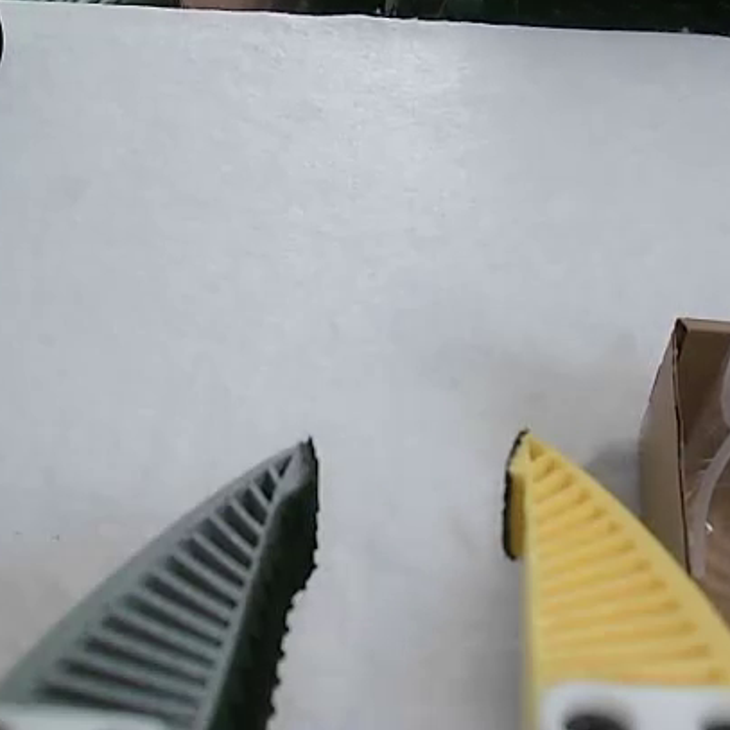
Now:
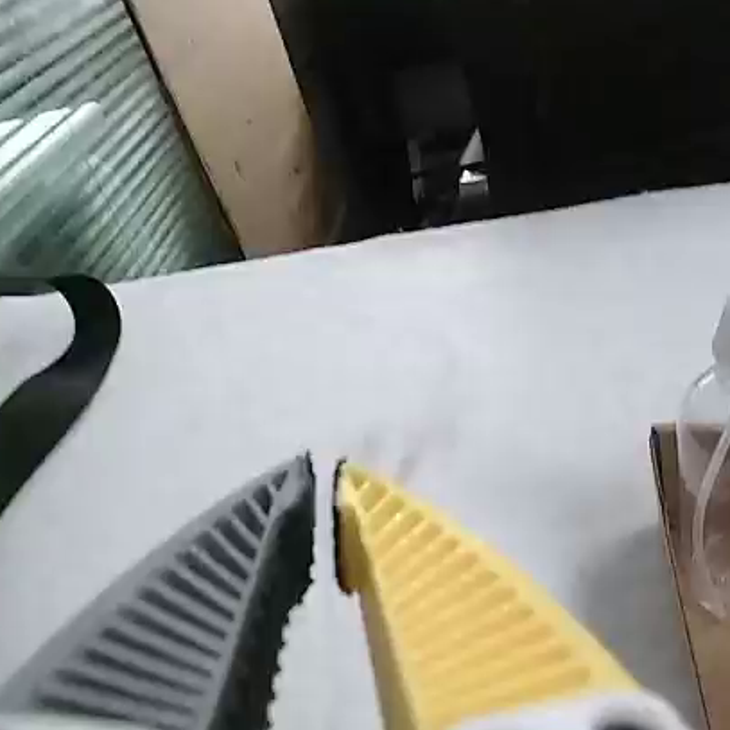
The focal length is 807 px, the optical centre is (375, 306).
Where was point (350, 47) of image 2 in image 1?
out of view
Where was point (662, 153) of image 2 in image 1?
[694, 2]
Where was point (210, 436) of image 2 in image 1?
[89, 213]
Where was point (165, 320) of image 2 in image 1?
[62, 59]
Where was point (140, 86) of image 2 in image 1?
out of view
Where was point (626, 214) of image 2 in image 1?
[652, 57]
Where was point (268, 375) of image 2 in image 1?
[177, 154]
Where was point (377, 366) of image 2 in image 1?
[316, 173]
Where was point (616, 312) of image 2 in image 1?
[618, 170]
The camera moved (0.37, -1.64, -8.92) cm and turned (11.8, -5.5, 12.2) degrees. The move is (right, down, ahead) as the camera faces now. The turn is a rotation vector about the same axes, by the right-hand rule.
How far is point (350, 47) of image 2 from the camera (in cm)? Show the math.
Match in image 1: out of view, so can't triangulate
Depth by eye ≈ 161.6 cm
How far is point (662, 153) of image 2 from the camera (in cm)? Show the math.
Match in image 1: (694, 2)
Lens distortion: small
Corrected for the turn = (694, 2) rotated by (-11.8, 5.5, -12.2) degrees = (710, 106)
Shift in x = 710 − 662 = 48 px
Pixels from centre = 710 − 375 = 335 px
Depth = (focal length × move right − pixels from centre × move ahead) / shift = (807 × 0.37 − 335 × (-8.92)) / 48 = (298.59 − (-2988.2)) / 48 = 3286.79 / 48 = 68.5 cm
